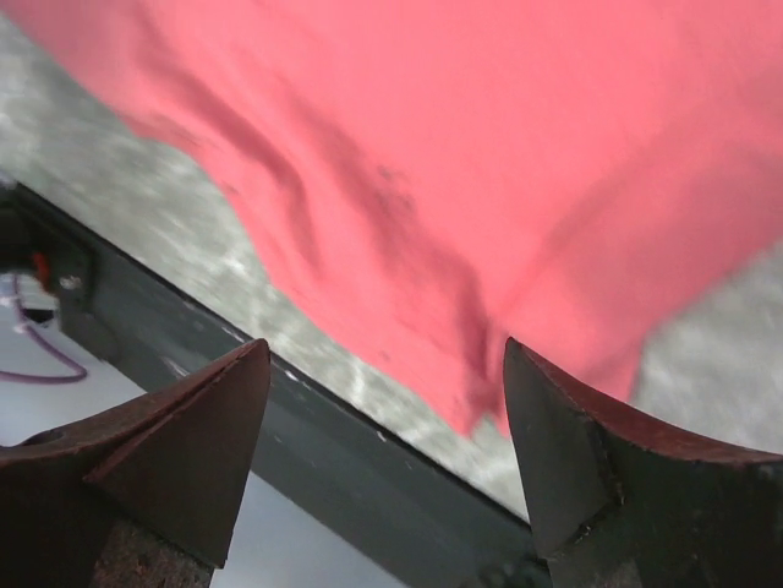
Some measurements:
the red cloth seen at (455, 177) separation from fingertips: 129mm
